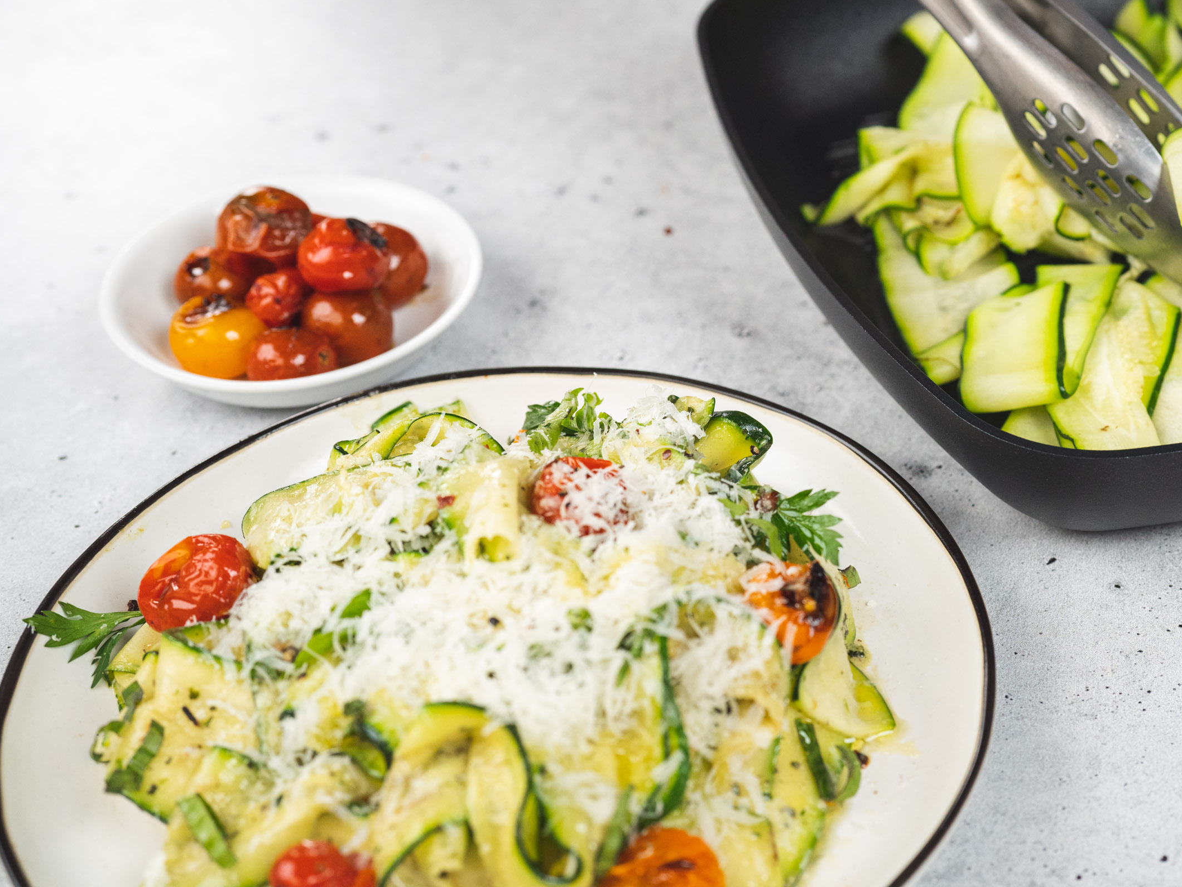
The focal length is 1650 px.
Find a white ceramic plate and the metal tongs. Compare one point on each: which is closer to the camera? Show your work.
White ceramic plate: pixel (325, 196), depth ≈ 59.6 cm
Metal tongs: pixel (1044, 65), depth ≈ 52.5 cm
Compare the depths: 52.5 < 59.6
Closer to the camera: metal tongs
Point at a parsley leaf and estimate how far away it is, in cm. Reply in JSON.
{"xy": [87, 633], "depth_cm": 42.0}
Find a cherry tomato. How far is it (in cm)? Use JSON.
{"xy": [194, 581], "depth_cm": 42.1}
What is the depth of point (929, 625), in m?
0.434
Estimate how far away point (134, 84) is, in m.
0.726
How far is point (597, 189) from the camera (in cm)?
66.1
